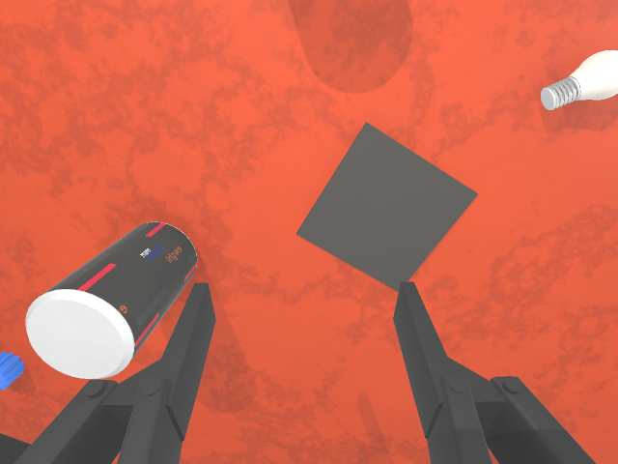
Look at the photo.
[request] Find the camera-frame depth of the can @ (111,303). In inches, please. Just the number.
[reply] 8.2
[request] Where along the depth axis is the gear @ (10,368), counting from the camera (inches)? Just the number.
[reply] 14.6
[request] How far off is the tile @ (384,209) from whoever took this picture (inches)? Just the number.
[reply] 11.7
